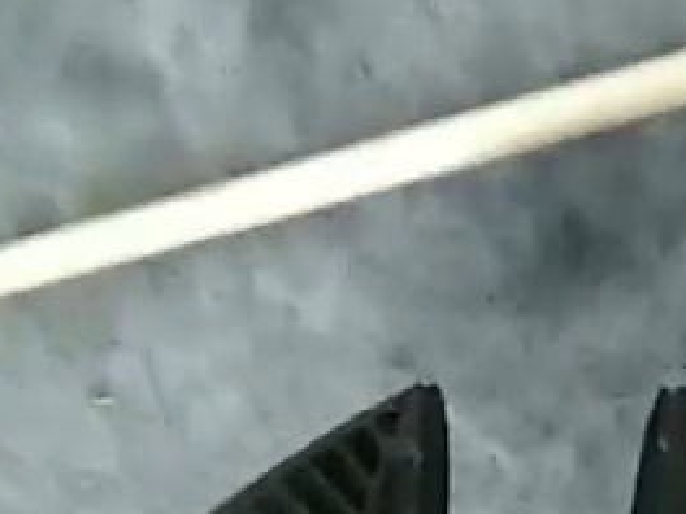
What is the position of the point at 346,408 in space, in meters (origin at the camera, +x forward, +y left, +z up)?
(0.157, -0.001, -0.020)

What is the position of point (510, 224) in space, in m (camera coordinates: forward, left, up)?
(0.146, -0.021, 0.004)

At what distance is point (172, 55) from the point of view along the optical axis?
0.493 ft

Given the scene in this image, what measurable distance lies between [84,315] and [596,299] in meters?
0.067

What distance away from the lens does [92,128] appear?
15.5 centimetres

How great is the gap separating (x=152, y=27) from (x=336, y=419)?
55mm

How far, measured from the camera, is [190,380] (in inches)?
6.31

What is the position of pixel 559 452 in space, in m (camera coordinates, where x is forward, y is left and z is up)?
(0.151, -0.028, -0.026)

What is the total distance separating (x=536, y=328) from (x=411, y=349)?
0.054 ft

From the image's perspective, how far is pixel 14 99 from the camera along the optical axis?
0.513 feet

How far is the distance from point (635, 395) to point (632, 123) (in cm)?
3.5

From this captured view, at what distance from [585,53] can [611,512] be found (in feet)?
0.196

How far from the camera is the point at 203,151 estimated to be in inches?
5.99

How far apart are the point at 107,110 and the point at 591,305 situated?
0.066 meters

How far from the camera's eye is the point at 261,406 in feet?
0.522

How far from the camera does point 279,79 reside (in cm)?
14.8

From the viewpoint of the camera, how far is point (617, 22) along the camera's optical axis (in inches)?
5.40

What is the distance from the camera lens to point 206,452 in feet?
0.533
